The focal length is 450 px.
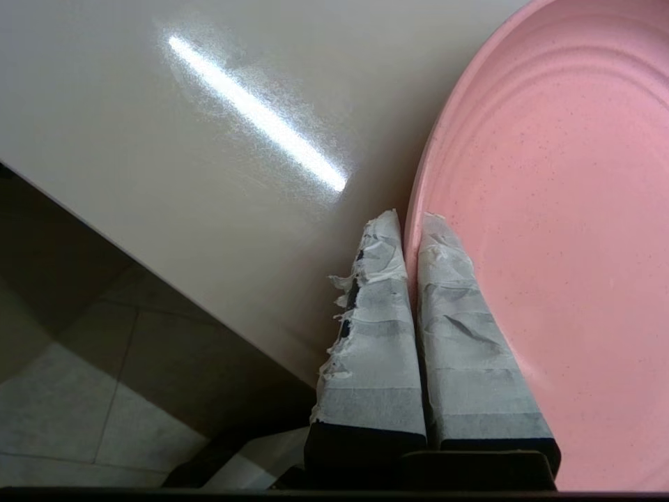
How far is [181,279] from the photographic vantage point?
0.135 meters

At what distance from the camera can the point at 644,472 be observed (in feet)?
0.518

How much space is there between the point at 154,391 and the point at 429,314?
99.5 centimetres

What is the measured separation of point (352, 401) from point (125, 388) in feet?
3.311

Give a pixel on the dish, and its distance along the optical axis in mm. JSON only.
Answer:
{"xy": [619, 245], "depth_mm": 166}

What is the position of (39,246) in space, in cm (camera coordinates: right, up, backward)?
(-27.0, 0.4, -43.5)

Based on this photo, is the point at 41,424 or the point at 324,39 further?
the point at 41,424

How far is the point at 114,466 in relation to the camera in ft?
3.098

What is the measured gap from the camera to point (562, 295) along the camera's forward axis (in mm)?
160

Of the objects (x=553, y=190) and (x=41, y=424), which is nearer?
(x=553, y=190)

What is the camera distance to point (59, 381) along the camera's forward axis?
0.925 meters

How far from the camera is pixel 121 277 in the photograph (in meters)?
0.958

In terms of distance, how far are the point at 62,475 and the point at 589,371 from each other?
106.3 centimetres

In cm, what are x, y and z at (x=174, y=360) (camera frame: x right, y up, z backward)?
(-33.5, -23.1, -98.1)

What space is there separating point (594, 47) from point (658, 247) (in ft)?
0.268

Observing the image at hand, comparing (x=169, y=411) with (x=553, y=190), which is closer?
(x=553, y=190)

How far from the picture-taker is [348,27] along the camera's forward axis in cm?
13.8

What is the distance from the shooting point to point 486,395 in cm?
7.8
